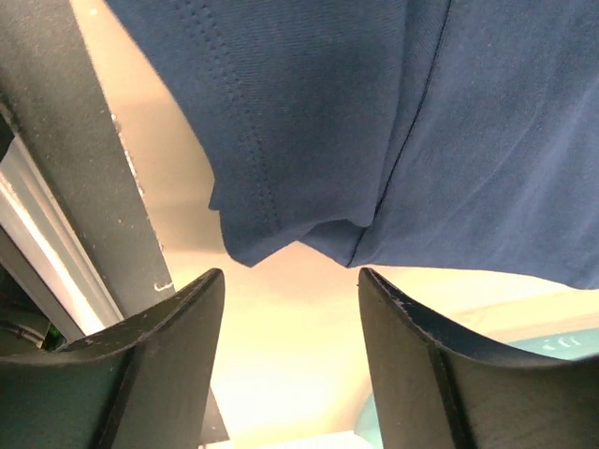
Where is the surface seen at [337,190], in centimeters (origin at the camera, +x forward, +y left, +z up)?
(13.1, -1.4, 1.3)

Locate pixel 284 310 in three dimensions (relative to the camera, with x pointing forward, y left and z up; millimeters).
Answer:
(197, 8, -44)

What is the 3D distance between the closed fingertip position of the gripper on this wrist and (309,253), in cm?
2.4

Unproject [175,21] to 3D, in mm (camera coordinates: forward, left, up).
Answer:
(98, 33, 55)

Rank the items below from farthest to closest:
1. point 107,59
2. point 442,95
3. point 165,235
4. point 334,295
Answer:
point 334,295 > point 165,235 > point 442,95 > point 107,59

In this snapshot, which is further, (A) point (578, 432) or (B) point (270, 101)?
(B) point (270, 101)

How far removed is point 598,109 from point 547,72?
0.110 ft

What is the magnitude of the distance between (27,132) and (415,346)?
0.461ft

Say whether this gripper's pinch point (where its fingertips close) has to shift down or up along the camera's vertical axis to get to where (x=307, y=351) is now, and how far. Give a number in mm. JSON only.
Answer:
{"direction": "down", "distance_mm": 58}

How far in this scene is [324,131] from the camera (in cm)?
12.2

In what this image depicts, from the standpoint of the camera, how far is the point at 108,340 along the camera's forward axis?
0.258 feet

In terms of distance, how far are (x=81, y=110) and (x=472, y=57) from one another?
0.425 feet

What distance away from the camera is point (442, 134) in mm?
135

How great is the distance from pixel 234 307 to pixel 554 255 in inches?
6.76

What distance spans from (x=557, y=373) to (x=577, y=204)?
16.8 centimetres

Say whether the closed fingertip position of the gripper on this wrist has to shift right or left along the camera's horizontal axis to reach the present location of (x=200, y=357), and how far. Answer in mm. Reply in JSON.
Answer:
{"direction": "left", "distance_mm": 26}

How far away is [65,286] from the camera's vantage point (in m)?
0.157

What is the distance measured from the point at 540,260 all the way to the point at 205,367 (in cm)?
18.1

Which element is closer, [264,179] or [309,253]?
[264,179]

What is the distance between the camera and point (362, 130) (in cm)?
12.1

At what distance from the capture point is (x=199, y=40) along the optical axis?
0.102 metres

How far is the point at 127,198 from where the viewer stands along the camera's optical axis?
0.150m

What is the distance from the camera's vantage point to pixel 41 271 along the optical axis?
14.8 centimetres

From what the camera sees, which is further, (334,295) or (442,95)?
(334,295)

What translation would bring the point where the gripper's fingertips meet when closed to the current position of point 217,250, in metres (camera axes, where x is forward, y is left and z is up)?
(0.009, 0.031, 0.010)

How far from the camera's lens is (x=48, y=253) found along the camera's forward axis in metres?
0.144

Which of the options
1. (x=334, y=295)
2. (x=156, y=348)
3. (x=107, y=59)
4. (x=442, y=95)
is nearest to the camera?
(x=156, y=348)
